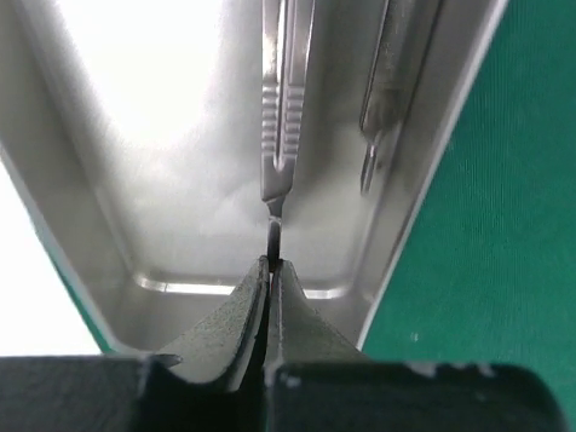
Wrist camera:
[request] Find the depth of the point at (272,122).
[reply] 4.4 inches
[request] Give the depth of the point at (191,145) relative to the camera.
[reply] 5.2 inches
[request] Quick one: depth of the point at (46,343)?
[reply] 9.7 inches
